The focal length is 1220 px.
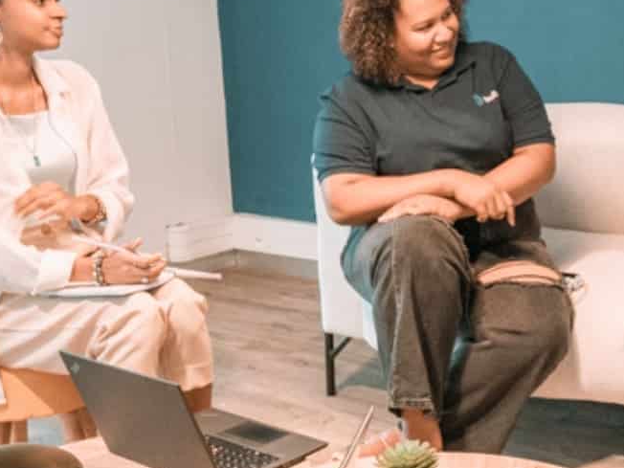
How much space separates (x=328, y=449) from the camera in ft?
10.0

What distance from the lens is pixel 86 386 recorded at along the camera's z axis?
205 cm

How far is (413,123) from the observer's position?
2961 millimetres

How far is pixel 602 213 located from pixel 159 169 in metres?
2.19

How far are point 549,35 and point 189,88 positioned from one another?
169cm

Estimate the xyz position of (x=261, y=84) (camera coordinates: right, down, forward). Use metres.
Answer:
(-0.20, -0.60, 5.02)

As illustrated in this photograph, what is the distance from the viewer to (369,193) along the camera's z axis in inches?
114

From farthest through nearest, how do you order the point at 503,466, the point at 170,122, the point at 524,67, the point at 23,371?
the point at 170,122 > the point at 524,67 > the point at 23,371 > the point at 503,466

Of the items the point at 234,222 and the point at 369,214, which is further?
the point at 234,222

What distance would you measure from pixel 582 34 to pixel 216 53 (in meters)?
1.80

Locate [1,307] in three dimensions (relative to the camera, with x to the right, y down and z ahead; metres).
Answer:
(-0.63, 0.15, 2.72)

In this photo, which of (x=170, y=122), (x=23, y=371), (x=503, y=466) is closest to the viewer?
(x=503, y=466)

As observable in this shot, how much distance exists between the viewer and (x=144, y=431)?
1964mm

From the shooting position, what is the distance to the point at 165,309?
108 inches

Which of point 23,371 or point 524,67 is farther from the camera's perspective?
point 524,67

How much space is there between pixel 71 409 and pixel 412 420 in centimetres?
73

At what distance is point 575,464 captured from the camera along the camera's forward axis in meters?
2.95

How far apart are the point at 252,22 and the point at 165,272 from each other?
235cm

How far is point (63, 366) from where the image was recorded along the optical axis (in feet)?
8.85

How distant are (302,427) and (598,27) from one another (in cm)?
156

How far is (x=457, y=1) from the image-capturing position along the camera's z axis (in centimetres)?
303

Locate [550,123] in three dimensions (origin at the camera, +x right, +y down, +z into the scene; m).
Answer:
(0.64, -0.30, 3.24)

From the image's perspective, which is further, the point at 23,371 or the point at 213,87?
the point at 213,87
